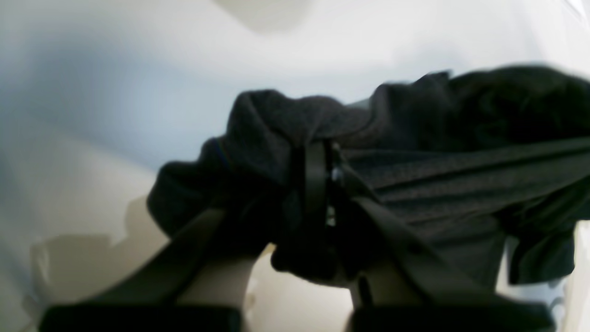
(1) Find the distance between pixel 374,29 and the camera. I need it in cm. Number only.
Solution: 25.0
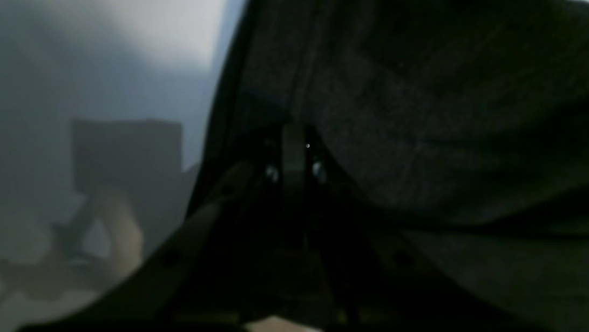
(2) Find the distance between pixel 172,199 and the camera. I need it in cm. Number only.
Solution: 12.4
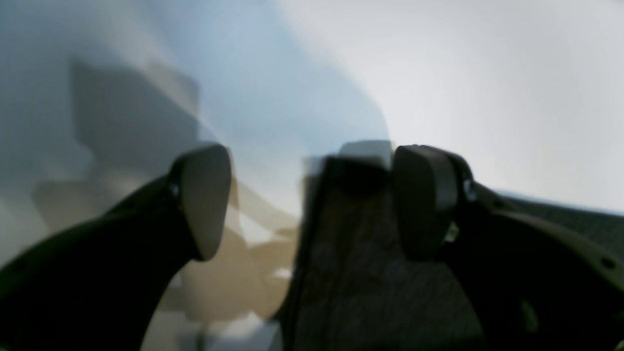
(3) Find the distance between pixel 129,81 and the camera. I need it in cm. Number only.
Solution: 10.6
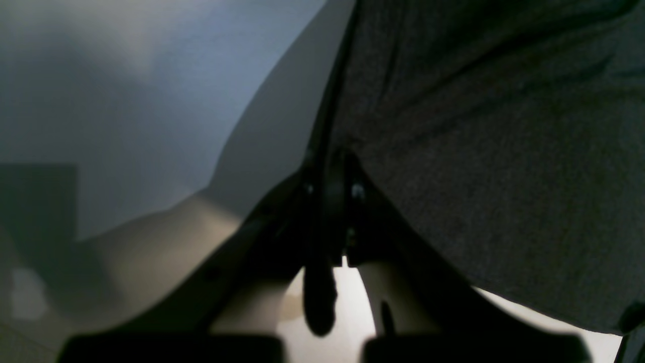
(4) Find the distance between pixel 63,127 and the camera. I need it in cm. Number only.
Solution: 9.8
